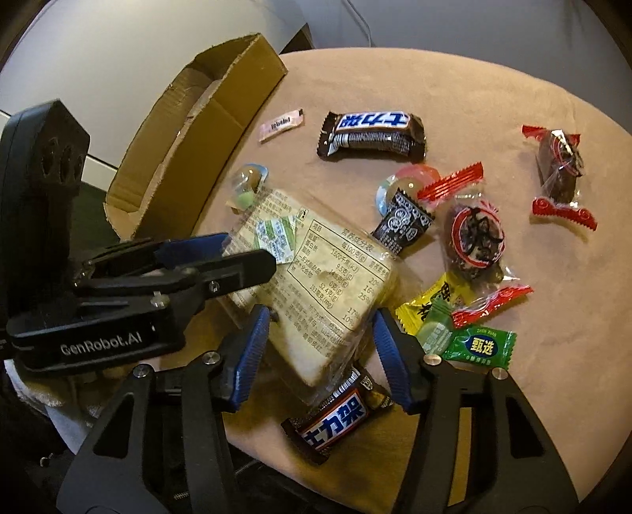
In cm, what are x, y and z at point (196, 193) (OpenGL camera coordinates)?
(-11.4, 5.3, -20.7)

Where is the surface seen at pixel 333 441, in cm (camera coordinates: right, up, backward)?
(1.1, -11.9, -11.6)

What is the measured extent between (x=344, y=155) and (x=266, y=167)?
0.234ft

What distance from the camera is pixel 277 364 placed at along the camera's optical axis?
0.413ft

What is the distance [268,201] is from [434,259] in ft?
0.356

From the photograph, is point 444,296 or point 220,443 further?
point 444,296

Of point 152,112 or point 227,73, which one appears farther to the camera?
point 152,112

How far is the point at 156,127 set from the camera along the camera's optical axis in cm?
26.2

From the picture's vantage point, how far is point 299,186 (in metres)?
0.186

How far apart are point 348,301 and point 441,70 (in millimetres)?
220

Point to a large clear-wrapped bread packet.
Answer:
[311, 276]

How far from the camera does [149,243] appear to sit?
135 mm

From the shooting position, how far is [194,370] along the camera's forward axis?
66 mm

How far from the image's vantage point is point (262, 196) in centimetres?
15.1

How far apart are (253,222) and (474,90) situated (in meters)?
0.213

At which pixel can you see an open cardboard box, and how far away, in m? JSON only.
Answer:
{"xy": [197, 131], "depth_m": 0.176}

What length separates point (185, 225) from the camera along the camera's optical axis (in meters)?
0.210

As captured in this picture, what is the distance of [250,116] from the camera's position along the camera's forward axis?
220mm

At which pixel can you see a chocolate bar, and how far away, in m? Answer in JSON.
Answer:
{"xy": [373, 134], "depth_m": 0.150}

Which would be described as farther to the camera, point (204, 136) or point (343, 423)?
point (204, 136)
